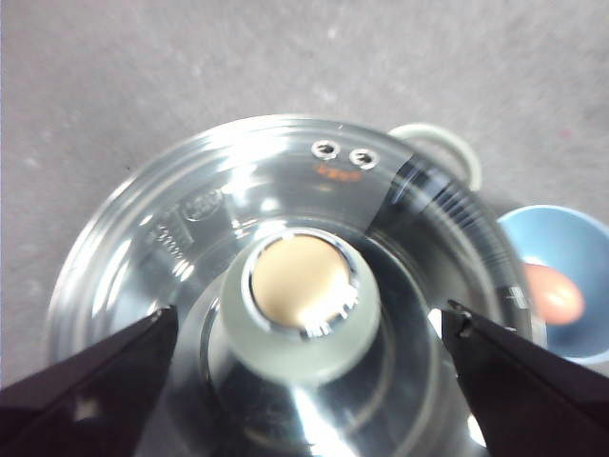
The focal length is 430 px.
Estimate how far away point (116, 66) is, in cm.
45.6
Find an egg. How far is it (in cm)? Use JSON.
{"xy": [555, 294], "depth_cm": 32.7}
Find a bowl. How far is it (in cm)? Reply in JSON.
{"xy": [580, 238], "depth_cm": 34.0}
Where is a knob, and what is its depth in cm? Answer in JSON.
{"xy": [300, 300], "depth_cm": 16.4}
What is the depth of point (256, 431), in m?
0.283
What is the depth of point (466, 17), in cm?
49.7
